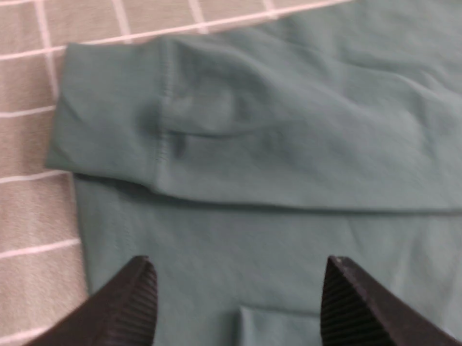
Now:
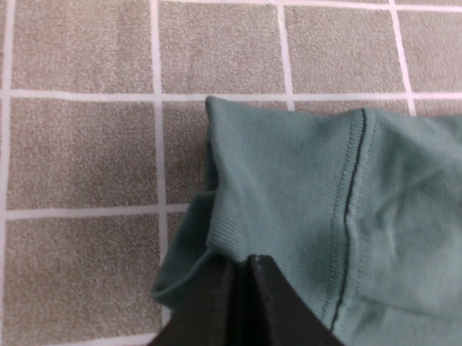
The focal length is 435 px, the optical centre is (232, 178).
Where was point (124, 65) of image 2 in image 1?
[26, 37]
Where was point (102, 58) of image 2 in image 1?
[13, 35]
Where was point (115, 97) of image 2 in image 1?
[23, 53]
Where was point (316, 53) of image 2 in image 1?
[140, 11]
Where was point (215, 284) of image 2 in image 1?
on the gripper
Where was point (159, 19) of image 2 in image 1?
[43, 9]
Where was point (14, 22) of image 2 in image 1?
out of view
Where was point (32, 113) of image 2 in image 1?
out of view
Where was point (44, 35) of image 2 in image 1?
out of view
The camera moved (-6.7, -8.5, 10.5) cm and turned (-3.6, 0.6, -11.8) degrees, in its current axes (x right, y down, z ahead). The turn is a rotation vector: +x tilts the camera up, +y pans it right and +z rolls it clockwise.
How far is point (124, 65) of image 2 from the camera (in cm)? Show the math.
Match in image 1: (26, 37)
Lens distortion: small
Corrected for the turn = (26, 37) rotated by (3.6, -0.6, 11.8) degrees = (52, -36)
Parallax in y = -36 - 65 = -101 px
Pixels from centre = -36 - 178 = -214 px
Depth = (focal length * move down - pixels from centre * move ahead) / parallax = (435 * (-8.5) - (-214) * 10.5) / (-101) = (-3697.5 - (-2247)) / (-101) = -1450.5 / (-101) = 14.4 cm
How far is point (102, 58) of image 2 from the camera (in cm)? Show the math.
Match in image 1: (13, 35)
Lens distortion: small
Corrected for the turn = (13, 35) rotated by (3.6, -0.6, 11.8) degrees = (39, -41)
Parallax in y = -41 - 58 = -99 px
Pixels from centre = -41 - 178 = -219 px
Depth = (focal length * move down - pixels from centre * move ahead) / parallax = (435 * (-8.5) - (-219) * 10.5) / (-99) = (-3697.5 - (-2299.5)) / (-99) = -1398 / (-99) = 14.1 cm
